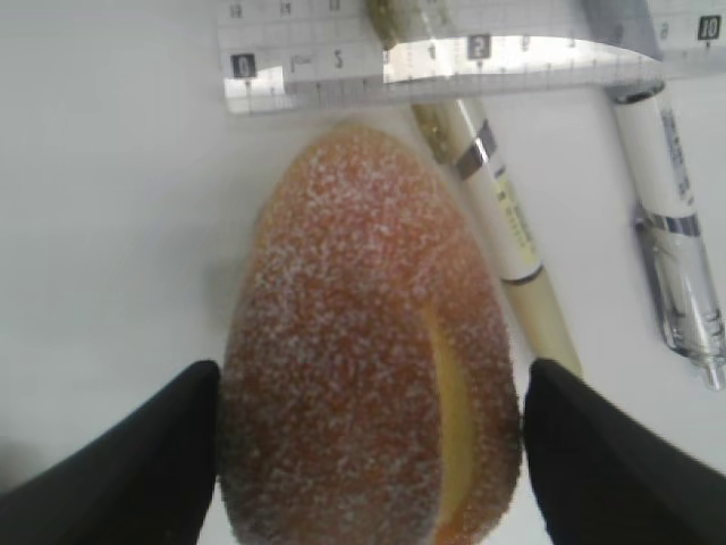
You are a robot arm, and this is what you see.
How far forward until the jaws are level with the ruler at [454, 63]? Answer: Counting only the direction the gripper points, the ruler at [454, 63] is ahead of the jaw tips by 2.8 centimeters.
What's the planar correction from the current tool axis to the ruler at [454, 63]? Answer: To line the gripper up with the ruler at [454, 63] in its own frame, it should move 1.7 centimeters right and 6.8 centimeters up.
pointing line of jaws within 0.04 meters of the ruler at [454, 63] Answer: No.
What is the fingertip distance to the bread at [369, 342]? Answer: The separation between the fingertips and the bread at [369, 342] measures 3.3 centimeters.
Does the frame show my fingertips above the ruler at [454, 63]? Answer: No.
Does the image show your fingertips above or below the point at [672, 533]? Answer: The fingertips appear above the point at [672, 533] in the image.
